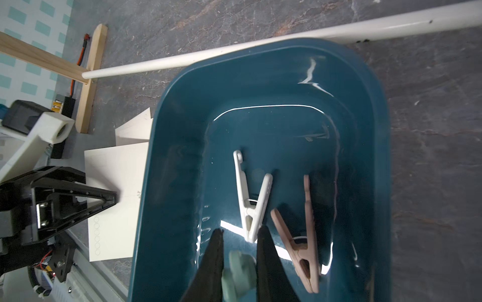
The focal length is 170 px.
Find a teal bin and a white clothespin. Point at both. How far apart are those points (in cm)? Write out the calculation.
Teal bin: pixel (288, 102), depth ≈ 15.8 cm
White clothespin: pixel (251, 212), depth ≈ 15.6 cm
Difference across the image ≈ 10.1 cm
Depth difference = 15.8 − 15.6 = 0.2 cm
Total distance = √(difference across the image² + depth difference²) = √(10.1² + 0.2²) = 10.1 cm
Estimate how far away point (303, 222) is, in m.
0.14
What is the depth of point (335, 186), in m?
0.14
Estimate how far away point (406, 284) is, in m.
0.11
